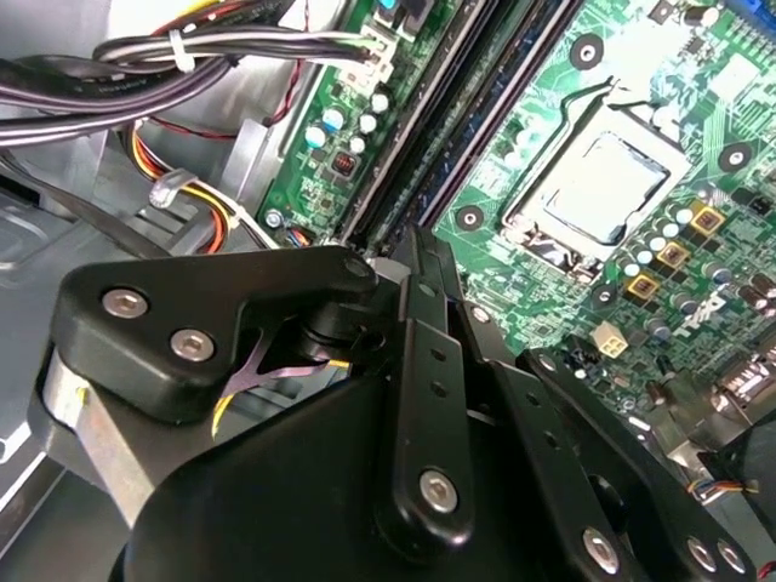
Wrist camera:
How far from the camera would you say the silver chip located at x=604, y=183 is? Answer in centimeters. Somewhere near 19.2 centimeters.
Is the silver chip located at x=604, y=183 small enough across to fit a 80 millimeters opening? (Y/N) Y
